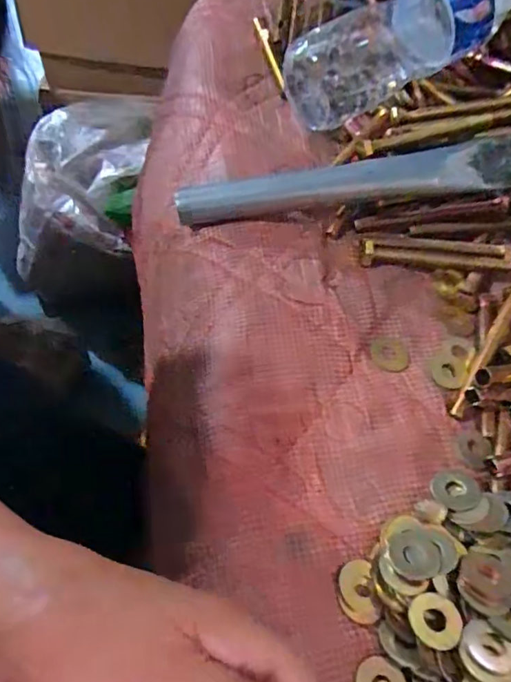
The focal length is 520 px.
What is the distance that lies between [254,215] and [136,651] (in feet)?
0.922

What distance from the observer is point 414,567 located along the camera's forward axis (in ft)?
0.794

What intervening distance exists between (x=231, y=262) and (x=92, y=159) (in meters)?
0.518

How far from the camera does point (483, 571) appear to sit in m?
0.244

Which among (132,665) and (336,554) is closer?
(132,665)

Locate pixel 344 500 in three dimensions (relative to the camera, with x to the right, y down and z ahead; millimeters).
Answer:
(47, 84, 264)

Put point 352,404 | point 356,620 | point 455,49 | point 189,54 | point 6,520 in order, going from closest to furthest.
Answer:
point 6,520, point 356,620, point 352,404, point 455,49, point 189,54

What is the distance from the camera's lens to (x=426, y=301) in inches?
14.06

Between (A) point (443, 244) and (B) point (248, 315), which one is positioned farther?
(A) point (443, 244)

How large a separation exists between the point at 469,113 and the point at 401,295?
0.163m

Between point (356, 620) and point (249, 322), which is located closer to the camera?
point (356, 620)

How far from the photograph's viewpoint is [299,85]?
0.413 meters

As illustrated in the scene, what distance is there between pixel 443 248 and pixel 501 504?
18.3cm

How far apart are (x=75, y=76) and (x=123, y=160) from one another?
8.55 inches

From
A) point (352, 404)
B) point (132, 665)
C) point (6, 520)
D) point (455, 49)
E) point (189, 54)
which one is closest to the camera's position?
point (132, 665)

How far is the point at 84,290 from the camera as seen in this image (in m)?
0.810

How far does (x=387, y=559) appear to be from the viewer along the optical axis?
0.252 metres

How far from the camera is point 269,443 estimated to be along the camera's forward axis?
10.88 inches

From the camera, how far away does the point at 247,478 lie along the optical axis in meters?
0.264

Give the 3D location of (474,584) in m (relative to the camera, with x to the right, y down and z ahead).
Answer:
(0.106, 0.118, 0.239)

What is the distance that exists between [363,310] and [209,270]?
0.105 m

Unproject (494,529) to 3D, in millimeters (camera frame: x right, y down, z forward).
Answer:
(125, 98, 260)

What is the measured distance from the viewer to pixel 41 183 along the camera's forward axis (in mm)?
767
